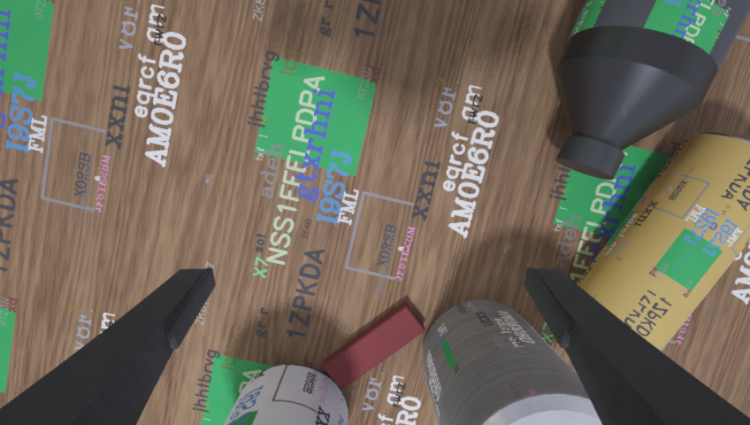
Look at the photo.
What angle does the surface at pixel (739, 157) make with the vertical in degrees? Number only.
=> 53
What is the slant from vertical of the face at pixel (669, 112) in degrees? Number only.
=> 43
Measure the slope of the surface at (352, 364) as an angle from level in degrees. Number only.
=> 0
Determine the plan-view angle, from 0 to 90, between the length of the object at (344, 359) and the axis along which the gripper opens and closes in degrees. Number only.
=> 37
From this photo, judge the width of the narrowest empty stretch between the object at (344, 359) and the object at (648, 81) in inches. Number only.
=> 4.8
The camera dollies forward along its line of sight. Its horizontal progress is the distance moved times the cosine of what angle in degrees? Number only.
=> 82
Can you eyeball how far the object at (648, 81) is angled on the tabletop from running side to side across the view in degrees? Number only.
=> 68
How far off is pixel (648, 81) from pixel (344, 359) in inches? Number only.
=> 8.6
